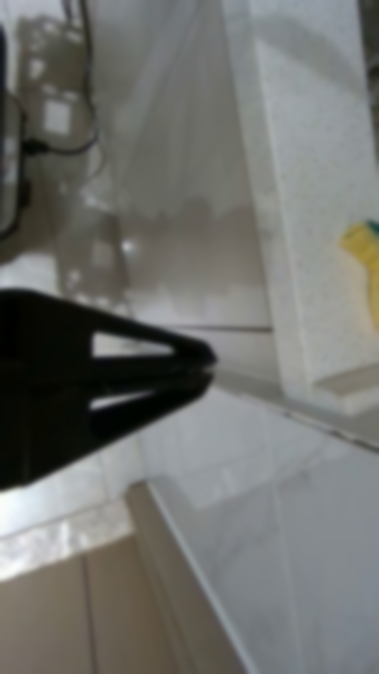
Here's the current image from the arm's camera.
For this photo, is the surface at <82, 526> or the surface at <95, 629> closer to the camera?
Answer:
the surface at <95, 629>
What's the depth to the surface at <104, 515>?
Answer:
912 millimeters
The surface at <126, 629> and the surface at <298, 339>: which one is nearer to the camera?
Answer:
the surface at <298, 339>
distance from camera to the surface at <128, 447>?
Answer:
945 millimeters
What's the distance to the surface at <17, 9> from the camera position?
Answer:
842 millimeters
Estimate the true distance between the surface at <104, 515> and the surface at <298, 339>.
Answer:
832 millimeters
